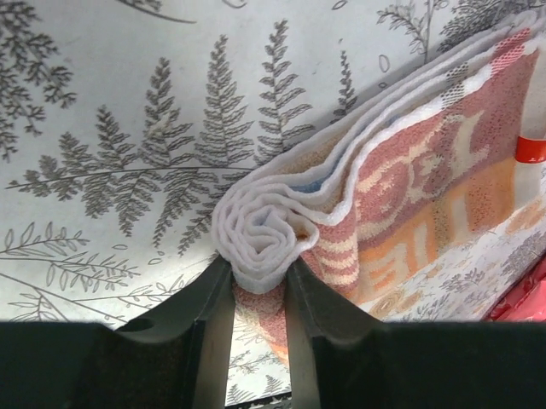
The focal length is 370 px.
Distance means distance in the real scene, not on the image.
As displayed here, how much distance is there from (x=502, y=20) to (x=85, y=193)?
0.182 m

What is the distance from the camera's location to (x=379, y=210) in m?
0.169

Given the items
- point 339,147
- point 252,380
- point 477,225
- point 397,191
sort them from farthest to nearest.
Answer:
point 252,380 → point 477,225 → point 397,191 → point 339,147

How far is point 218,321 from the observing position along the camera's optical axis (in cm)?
8.1

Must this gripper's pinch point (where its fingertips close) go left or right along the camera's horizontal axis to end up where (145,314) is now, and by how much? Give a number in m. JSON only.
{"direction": "left", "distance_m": 0.023}

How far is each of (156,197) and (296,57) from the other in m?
0.066

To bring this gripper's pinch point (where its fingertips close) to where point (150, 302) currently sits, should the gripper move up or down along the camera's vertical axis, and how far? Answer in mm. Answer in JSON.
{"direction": "down", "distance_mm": 21}

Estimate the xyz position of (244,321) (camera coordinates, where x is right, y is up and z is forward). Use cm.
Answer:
(-1.6, -6.6, 20.6)

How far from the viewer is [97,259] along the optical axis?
0.127m

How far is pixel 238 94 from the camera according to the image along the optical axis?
0.116m

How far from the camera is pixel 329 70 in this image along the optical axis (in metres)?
0.129

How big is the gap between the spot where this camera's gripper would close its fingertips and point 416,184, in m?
0.082

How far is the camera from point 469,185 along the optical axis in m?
0.192

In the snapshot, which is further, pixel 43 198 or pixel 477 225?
pixel 477 225

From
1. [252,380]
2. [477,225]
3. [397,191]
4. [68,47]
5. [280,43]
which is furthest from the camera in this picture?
[252,380]

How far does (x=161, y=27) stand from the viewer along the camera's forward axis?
0.307 ft

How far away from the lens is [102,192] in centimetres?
11.3

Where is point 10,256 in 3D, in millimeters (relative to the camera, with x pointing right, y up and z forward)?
(-80, -16, 110)

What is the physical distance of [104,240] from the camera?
124 millimetres

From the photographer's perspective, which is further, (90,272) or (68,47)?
(90,272)

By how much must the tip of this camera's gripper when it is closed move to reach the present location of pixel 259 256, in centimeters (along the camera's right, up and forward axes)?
(0.1, 0.3, -2.0)

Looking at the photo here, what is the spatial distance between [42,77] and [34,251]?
2.21 inches

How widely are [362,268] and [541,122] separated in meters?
0.111

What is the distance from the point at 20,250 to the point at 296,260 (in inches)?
3.42

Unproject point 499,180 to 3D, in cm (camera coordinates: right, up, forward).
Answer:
(12.2, 1.3, 19.8)

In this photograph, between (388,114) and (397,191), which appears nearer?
(388,114)

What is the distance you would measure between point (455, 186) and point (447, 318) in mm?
332
